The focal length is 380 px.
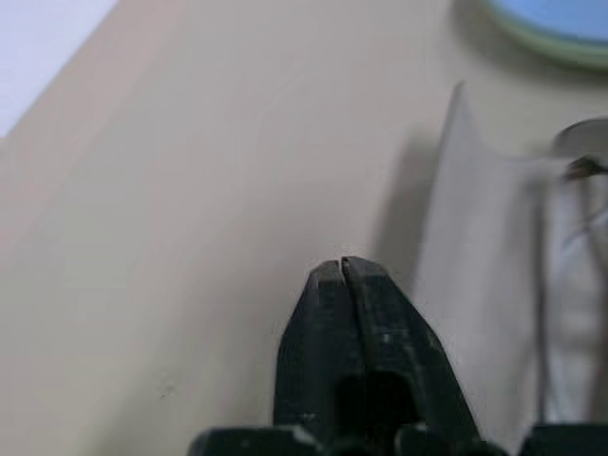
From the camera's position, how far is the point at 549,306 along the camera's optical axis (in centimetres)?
13.7

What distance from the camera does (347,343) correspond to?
64 mm

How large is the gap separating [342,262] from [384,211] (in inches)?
4.23

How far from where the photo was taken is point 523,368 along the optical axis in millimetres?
132

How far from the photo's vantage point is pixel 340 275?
82 mm

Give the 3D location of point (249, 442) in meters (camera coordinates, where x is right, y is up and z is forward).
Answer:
(-0.007, -0.028, 0.050)

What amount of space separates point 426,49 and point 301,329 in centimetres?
22.9

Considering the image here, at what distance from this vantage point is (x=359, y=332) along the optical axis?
6.6 centimetres

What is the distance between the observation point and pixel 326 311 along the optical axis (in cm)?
7.0

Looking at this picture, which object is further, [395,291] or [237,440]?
[395,291]

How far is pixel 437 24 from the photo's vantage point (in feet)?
0.800

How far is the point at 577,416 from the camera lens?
0.399ft

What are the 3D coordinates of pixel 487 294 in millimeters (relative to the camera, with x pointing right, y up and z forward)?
(70, -24, 143)

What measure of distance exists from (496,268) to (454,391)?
0.328 feet

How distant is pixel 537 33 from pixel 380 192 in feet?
0.396
